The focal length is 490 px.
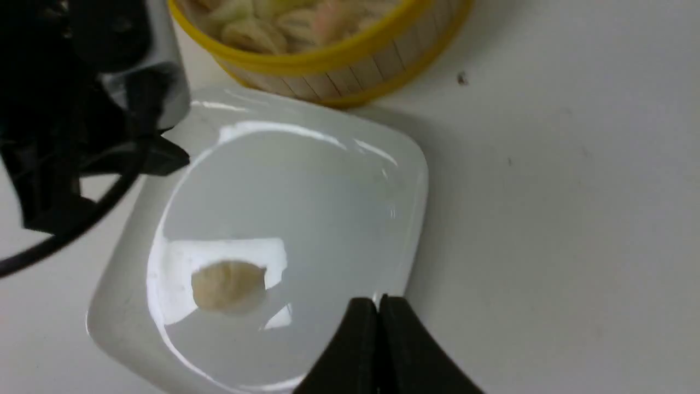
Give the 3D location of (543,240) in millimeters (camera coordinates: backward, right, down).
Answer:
(-337, 124, 23)

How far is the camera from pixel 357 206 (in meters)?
0.37

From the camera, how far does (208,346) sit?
37.7 cm

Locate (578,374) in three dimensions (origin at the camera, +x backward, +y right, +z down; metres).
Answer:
(-0.311, 0.136, 0.105)

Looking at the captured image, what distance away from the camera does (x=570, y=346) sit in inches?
12.45

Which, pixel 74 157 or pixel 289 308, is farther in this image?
pixel 289 308

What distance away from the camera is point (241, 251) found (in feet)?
1.28

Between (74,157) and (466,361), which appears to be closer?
(74,157)

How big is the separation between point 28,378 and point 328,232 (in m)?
0.29

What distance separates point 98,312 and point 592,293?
14.63 inches

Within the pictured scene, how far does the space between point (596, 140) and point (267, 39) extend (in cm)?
25.0

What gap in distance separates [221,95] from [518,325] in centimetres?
29.0

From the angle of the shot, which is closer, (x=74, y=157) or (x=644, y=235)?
(x=74, y=157)

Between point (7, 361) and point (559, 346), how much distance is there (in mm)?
446

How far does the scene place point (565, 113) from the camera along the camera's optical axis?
355mm

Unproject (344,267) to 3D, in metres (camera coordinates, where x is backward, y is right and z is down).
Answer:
(-0.363, -0.012, 0.045)

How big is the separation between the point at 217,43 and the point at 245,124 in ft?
0.23

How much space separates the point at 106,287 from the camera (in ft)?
1.33

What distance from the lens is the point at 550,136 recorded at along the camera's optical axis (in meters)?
0.35

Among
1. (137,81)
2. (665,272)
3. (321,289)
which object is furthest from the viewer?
(321,289)

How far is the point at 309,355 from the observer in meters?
0.35

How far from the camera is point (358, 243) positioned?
0.36 meters

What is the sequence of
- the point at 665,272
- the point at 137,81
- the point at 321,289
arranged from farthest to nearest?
the point at 321,289, the point at 665,272, the point at 137,81
